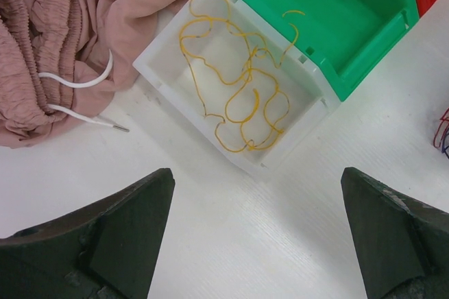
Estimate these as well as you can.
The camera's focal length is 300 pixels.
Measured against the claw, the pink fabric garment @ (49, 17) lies left.
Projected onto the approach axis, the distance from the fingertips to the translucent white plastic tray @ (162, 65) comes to 18 cm.
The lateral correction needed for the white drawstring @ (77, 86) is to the left.
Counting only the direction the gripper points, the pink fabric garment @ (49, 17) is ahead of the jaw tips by 23 cm.
